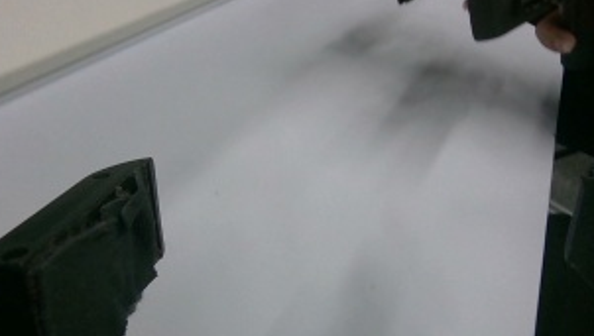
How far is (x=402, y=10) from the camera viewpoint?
0.378 metres

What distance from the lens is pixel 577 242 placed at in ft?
0.272

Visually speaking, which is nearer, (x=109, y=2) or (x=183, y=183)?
(x=183, y=183)

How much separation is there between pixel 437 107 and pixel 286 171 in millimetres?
132

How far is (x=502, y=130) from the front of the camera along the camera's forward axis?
283mm

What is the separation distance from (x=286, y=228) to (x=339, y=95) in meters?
0.111

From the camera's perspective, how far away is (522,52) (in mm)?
383

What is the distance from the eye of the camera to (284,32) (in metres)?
0.299

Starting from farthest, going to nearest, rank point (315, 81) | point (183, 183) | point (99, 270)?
point (315, 81) → point (183, 183) → point (99, 270)

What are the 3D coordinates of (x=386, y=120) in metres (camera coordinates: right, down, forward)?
(0.055, -0.029, 0.257)

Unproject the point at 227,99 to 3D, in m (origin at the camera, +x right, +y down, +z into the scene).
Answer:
(-0.038, -0.038, 0.234)

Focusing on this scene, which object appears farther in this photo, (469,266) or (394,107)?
(394,107)

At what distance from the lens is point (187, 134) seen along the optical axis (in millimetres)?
209

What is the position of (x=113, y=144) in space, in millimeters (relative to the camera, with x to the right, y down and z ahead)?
(-81, -11, 193)

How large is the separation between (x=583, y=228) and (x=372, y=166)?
0.479 feet

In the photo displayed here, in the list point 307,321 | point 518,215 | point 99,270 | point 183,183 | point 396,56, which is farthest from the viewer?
point 396,56

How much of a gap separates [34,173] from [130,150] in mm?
37

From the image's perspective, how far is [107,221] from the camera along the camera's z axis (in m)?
0.073

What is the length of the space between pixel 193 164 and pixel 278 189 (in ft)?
0.131

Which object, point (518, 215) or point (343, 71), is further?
point (343, 71)

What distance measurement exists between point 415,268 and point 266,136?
0.098 m

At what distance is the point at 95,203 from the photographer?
0.242ft

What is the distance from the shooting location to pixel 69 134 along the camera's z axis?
19.1 centimetres
